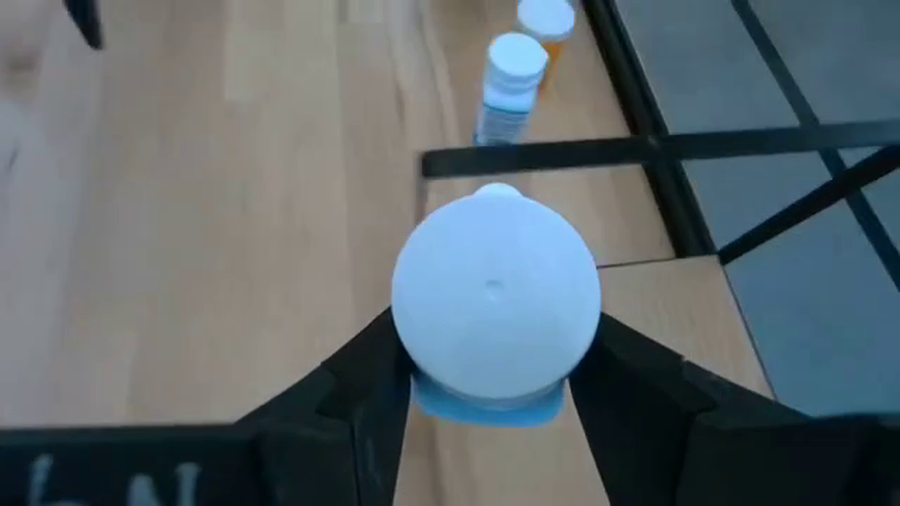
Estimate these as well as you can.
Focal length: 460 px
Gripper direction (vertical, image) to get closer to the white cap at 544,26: up.
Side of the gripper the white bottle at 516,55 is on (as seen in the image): right
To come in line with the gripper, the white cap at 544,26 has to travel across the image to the left.
